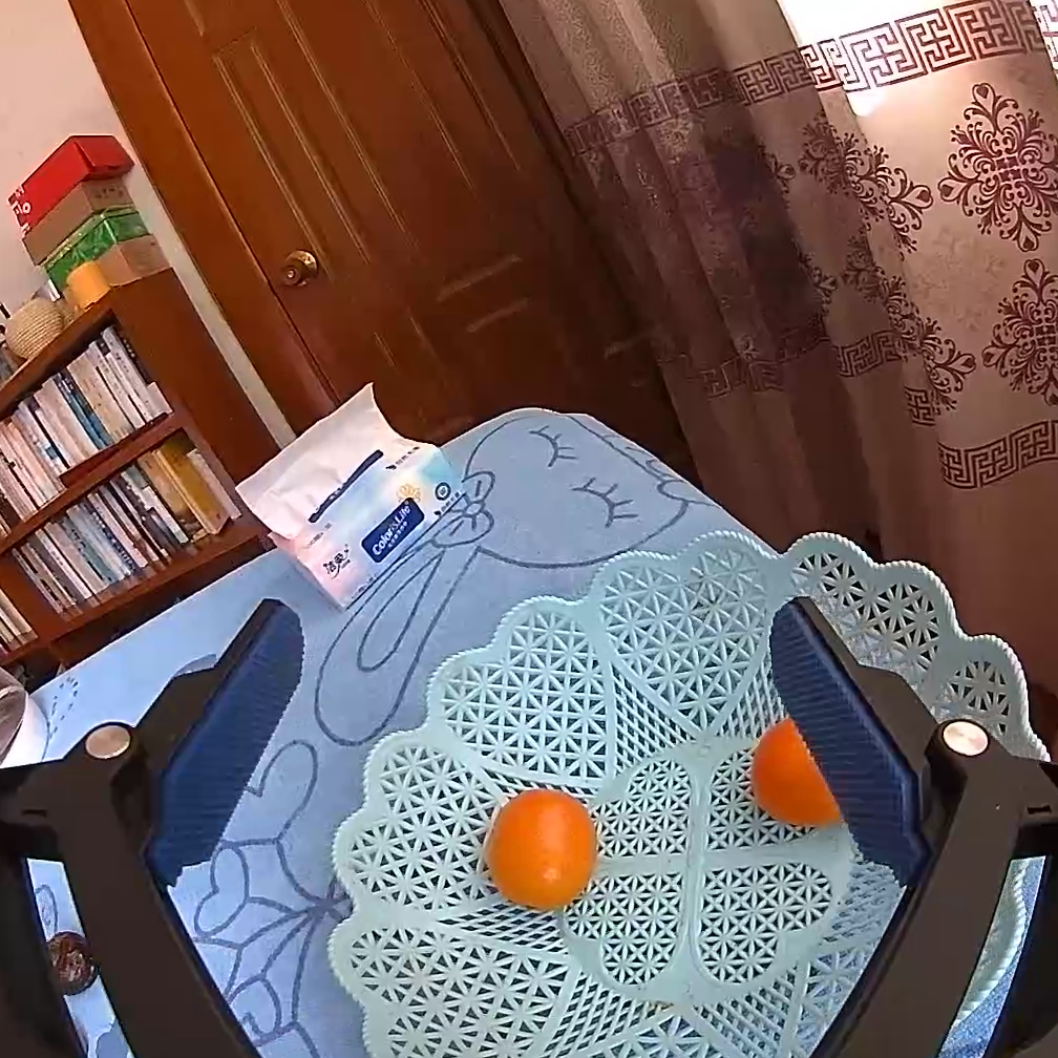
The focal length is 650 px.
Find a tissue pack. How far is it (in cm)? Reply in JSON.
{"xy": [354, 490], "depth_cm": 43.5}
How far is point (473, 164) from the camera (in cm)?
118.1
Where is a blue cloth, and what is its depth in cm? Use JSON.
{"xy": [557, 495], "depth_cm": 41.4}
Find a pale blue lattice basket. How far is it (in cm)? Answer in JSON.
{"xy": [721, 931], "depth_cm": 15.0}
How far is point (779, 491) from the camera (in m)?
0.979
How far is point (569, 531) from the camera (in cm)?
37.1
